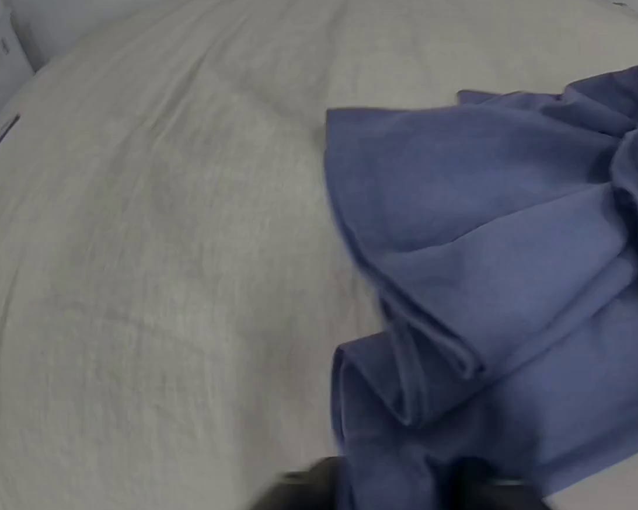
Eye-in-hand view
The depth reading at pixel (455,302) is 111mm.
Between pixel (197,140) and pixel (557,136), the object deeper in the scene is pixel (197,140).
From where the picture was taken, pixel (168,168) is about 201mm away.
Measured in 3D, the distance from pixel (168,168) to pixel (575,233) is 230mm.
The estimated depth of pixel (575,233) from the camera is 117mm.
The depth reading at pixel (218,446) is 112mm.
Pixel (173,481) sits 105mm from the camera.
